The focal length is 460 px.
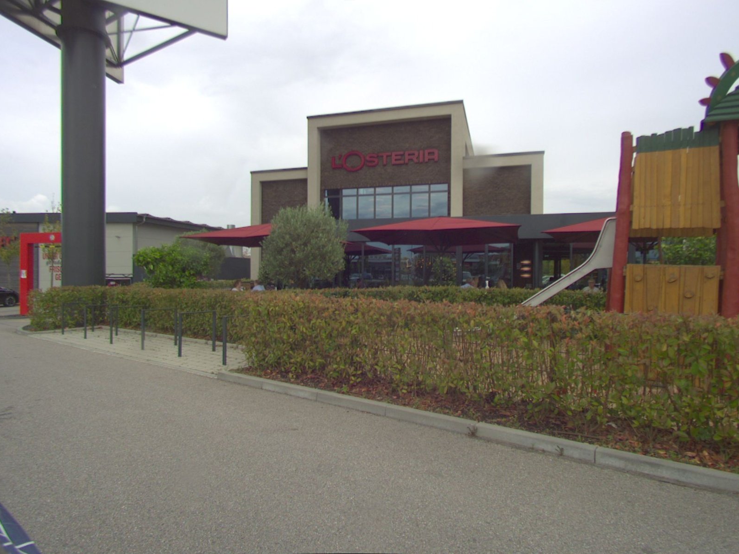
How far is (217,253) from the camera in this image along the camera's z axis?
17.5 m

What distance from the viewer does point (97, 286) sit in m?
13.4

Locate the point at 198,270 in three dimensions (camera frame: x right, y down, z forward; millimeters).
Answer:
(-4979, -181, 13233)

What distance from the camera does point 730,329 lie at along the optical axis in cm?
338

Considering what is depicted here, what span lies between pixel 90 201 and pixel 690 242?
16095mm

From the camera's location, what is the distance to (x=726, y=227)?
22.5ft

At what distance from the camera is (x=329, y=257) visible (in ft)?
29.7

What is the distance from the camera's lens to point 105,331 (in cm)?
1232

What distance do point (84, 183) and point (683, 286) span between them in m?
15.1

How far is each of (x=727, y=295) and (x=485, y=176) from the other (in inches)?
668

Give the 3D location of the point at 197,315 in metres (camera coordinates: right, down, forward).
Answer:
(-3.87, 0.85, 10.23)

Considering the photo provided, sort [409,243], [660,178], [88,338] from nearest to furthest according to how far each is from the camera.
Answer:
[660,178], [88,338], [409,243]

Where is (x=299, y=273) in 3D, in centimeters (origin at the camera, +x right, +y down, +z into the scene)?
(-148, -8, 973)

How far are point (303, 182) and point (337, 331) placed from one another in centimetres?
1990

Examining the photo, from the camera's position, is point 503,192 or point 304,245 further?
point 503,192

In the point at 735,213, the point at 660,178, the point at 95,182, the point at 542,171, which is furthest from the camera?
the point at 542,171

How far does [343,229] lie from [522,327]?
578 centimetres

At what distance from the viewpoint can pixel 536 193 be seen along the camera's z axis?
21.2m

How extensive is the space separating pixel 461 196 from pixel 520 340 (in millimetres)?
18226

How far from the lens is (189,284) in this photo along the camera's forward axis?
13128 millimetres

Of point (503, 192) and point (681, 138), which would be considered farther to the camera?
point (503, 192)

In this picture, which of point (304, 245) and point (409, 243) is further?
point (409, 243)

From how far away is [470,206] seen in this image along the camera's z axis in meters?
22.2
